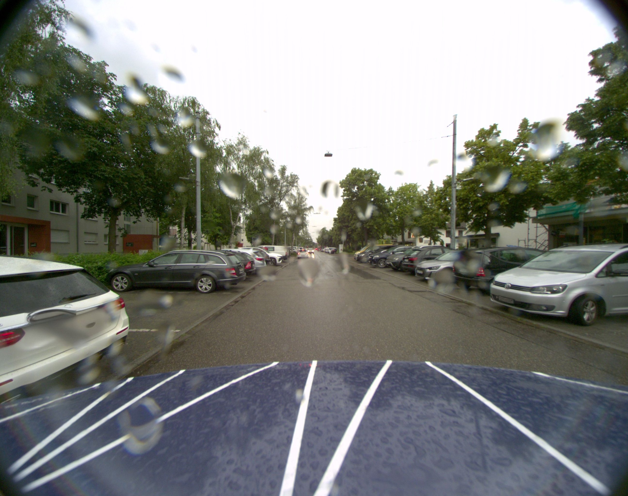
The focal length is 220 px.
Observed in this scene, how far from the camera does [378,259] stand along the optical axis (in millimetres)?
17139

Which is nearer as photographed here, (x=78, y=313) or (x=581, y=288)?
(x=78, y=313)

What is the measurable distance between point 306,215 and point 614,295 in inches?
1434

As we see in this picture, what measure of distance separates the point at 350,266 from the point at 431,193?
15.4 metres

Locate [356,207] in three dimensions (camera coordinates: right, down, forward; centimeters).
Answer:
(578, -606, 3131)

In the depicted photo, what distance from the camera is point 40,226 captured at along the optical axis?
1545cm

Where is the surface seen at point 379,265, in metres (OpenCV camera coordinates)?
(5.06, 1.18, 17.34)

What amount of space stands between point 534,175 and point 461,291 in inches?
518

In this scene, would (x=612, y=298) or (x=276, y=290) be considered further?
(x=276, y=290)

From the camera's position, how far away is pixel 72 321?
7.69 feet

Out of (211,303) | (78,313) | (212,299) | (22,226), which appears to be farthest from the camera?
(22,226)

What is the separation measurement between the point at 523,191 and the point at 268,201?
33944 millimetres

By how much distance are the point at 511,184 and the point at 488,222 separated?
166 inches

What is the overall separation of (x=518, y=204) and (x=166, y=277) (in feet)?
79.8

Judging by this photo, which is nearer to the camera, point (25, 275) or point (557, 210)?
point (25, 275)

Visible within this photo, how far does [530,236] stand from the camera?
80.0 ft

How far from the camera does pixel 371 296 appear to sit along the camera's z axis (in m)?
7.78

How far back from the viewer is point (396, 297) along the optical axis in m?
7.80

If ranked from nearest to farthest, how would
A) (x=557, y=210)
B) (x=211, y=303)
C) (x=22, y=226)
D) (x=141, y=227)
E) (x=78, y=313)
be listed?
(x=78, y=313) → (x=211, y=303) → (x=22, y=226) → (x=557, y=210) → (x=141, y=227)

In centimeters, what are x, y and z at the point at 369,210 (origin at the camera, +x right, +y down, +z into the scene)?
(745, -550, 3035)

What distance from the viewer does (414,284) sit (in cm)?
1051

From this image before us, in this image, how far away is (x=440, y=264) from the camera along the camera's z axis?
393 inches

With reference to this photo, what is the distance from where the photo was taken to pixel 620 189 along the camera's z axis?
1112 centimetres
